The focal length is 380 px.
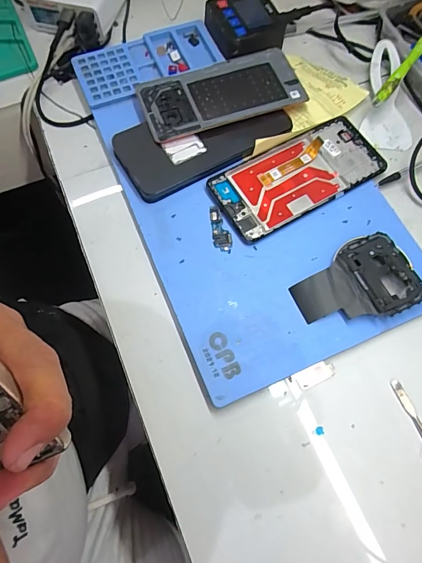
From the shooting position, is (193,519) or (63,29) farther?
(63,29)

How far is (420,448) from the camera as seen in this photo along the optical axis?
28.0 cm

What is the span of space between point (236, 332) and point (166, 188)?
14.4cm

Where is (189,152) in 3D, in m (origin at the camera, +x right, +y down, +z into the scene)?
(-0.020, -0.119, 0.349)

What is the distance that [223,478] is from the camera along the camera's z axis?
27.2cm

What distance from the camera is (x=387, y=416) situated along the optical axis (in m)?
0.289

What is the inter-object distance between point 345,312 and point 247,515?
0.166 metres

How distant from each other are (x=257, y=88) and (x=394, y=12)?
0.197 metres

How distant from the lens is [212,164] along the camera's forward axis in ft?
1.150

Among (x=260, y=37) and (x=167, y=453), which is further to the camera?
(x=260, y=37)

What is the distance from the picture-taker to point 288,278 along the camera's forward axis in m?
0.318

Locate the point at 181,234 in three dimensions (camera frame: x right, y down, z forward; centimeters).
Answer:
(-2.6, -4.1, 33.2)

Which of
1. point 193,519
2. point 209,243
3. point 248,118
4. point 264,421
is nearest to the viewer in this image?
point 193,519

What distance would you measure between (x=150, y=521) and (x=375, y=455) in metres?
0.298

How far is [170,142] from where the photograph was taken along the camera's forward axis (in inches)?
13.72

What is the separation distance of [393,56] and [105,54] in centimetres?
31.5

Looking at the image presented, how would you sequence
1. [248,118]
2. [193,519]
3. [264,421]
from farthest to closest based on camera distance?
1. [248,118]
2. [264,421]
3. [193,519]

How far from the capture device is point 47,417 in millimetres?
144

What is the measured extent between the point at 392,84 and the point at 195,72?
0.193 m

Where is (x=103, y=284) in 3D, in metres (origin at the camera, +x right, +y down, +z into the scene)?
(-0.092, 0.003, 0.323)

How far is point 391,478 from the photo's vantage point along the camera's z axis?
274 mm

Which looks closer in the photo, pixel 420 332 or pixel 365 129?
pixel 420 332

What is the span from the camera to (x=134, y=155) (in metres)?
0.347
